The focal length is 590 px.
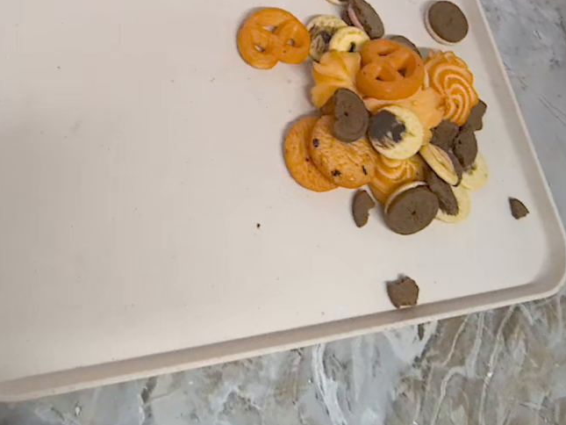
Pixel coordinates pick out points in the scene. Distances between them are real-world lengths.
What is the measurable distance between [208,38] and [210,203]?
0.317ft

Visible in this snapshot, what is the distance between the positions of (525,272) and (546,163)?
0.086 m

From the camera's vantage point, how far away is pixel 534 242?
427mm

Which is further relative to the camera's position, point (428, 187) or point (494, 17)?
point (494, 17)

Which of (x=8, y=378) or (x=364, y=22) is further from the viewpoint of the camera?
(x=364, y=22)

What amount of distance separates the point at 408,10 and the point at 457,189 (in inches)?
4.99

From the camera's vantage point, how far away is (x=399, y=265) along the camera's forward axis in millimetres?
371

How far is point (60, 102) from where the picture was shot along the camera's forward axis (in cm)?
29.0

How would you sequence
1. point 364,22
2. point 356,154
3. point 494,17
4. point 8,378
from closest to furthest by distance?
1. point 8,378
2. point 356,154
3. point 364,22
4. point 494,17

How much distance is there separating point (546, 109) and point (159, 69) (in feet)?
0.977

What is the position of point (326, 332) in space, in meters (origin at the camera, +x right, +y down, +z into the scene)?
(0.019, 0.059, 0.335)

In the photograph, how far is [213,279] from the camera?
31.0 cm

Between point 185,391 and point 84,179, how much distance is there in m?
0.109

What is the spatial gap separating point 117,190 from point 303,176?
109 mm

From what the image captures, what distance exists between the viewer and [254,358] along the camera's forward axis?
1.029 feet

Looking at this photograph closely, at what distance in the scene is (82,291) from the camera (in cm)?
27.5

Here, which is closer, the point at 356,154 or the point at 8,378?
the point at 8,378

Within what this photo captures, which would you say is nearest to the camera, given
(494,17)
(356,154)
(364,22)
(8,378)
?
(8,378)

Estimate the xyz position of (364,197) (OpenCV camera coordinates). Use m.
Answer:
(0.044, -0.009, 0.366)

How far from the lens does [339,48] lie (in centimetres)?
37.3

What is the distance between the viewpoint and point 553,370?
1.344 feet

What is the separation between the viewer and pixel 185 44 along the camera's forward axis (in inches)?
13.28

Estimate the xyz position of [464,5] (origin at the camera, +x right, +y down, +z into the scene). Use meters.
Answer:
(0.127, -0.143, 0.458)
